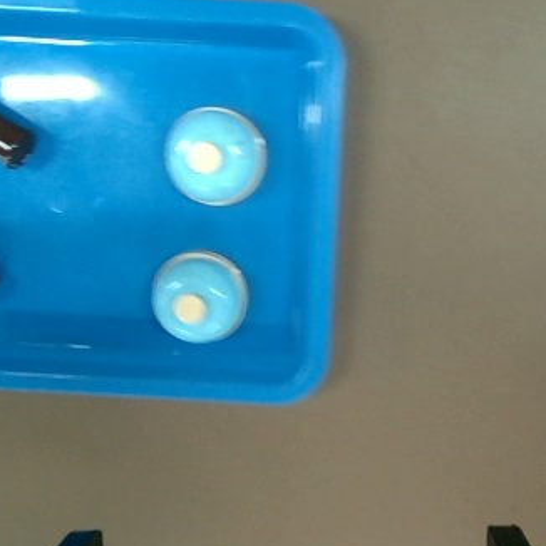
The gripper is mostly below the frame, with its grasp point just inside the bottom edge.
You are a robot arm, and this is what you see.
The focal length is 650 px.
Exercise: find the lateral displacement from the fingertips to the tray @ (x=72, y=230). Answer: 0.176 m to the left.
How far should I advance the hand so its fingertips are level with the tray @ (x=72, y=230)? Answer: 0.309 m.
